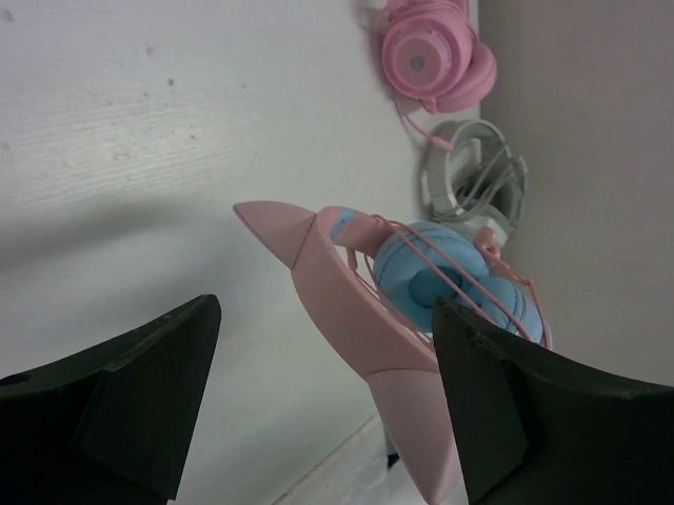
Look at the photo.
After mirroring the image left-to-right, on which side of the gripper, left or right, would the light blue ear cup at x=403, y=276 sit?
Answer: left
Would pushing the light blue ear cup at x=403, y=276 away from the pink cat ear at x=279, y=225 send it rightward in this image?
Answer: yes
